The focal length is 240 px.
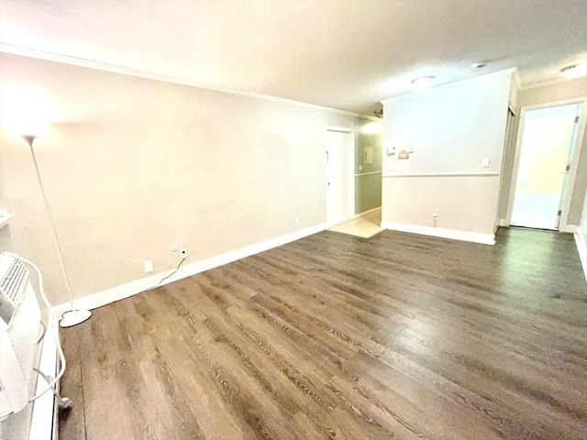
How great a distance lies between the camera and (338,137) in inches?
206

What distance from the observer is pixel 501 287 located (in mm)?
2461

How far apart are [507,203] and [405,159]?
81.4 inches

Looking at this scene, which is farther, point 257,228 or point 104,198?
point 257,228

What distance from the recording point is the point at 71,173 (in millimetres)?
2334

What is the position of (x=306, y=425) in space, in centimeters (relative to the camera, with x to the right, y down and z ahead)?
(7, 108, 126)

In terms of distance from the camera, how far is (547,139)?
6.77 meters

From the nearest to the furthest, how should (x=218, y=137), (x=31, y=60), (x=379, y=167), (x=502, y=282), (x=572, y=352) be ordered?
(x=572, y=352) < (x=31, y=60) < (x=502, y=282) < (x=218, y=137) < (x=379, y=167)

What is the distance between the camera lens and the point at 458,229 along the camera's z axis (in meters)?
3.93

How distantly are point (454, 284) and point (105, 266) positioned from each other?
376cm

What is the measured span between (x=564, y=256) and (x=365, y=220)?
3.15 meters

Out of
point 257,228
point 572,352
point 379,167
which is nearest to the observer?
point 572,352

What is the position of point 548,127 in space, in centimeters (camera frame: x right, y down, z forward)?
(711, -258, 671)

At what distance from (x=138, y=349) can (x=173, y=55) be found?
264 cm

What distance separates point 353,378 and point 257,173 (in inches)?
120

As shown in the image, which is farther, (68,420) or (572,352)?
(572,352)

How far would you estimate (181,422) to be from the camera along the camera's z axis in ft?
4.32

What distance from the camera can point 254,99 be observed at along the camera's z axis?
3646mm

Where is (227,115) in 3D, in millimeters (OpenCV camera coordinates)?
(-930, -1468, 3359)

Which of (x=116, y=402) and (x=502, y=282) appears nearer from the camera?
(x=116, y=402)

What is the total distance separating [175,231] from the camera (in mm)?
3057

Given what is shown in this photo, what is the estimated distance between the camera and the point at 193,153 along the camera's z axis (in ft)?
10.2

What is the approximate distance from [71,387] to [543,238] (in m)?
5.84
